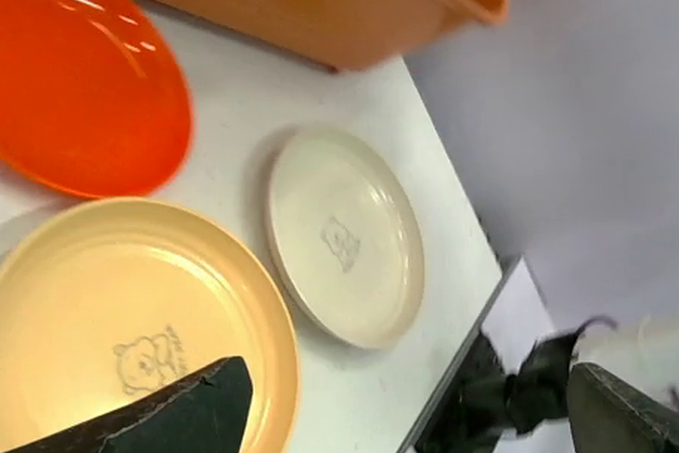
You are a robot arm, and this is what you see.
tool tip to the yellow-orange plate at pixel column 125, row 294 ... 26.5 centimeters
